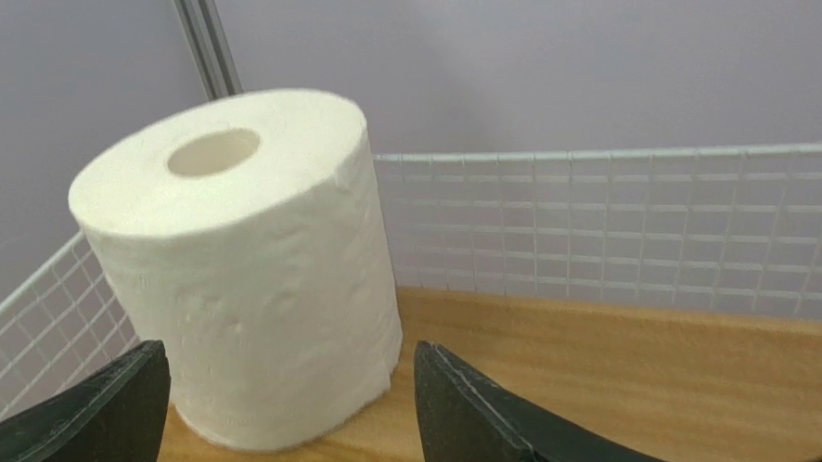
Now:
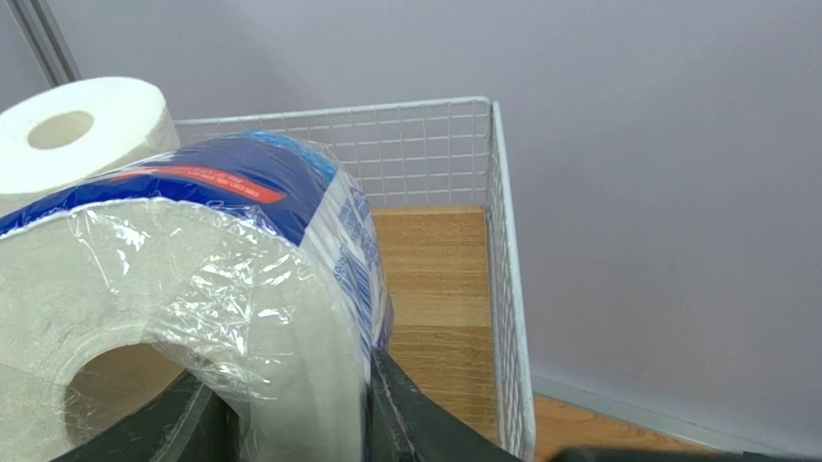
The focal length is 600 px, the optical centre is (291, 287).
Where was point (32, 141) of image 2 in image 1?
[172, 166]
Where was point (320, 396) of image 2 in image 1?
moved
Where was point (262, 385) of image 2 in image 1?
moved
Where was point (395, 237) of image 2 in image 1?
[699, 361]
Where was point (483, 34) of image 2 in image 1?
[810, 68]
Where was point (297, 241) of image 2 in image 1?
moved
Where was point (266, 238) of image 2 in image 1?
moved
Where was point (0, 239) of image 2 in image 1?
moved
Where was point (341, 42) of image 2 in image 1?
[575, 79]
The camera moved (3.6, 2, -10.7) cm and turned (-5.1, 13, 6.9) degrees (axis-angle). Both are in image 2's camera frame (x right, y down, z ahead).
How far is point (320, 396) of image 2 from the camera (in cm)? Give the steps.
Match in image 1: it moved, so can't triangulate
Depth ≈ 11.4 cm
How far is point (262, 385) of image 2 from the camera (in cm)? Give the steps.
Match in image 1: it moved, so can't triangulate
Depth ≈ 11.3 cm
